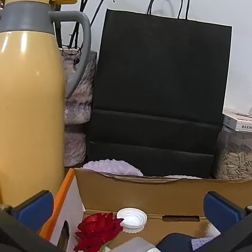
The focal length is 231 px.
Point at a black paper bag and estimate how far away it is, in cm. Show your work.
Location: (160, 97)
Opposite edges: (93, 86), (223, 106)
Apparent size = sqrt((223 - 93)^2 + (106 - 86)^2) = 132 px
True size: about 25.3 cm
Depth = focal length * true size / apparent size = 231 * 25.3 / 132 = 44.3 cm
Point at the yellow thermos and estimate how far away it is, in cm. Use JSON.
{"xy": [20, 106], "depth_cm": 26.7}
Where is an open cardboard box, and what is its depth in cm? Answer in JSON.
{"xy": [172, 189], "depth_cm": 31.1}
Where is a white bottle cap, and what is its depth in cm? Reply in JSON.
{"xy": [132, 220], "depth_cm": 28.8}
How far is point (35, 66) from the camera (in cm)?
26.9
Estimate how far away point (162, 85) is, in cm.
42.2
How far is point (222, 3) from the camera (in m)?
0.467
